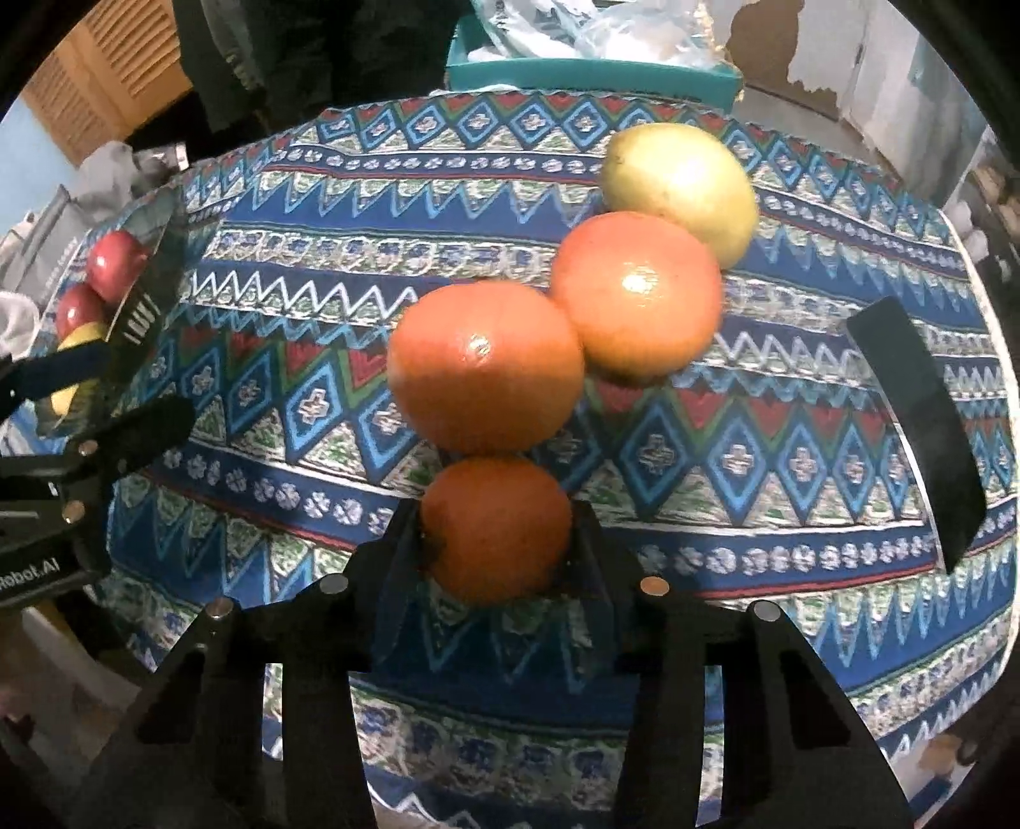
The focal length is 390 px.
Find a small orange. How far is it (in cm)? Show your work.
Position in the image: (496, 529)
Opposite edges: (426, 539), (572, 516)
Span in the image = √((572 - 426)² + (539 - 516)²) = 148 px
True span ≈ 4.0 cm
Distance from the camera = focal length × true span / span in the image = 390 × 4.0 / 148 = 10.5 cm
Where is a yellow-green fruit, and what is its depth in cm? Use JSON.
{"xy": [682, 189], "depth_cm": 12.7}
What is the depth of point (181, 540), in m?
0.132
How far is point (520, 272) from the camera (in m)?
0.179
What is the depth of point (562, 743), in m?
0.092
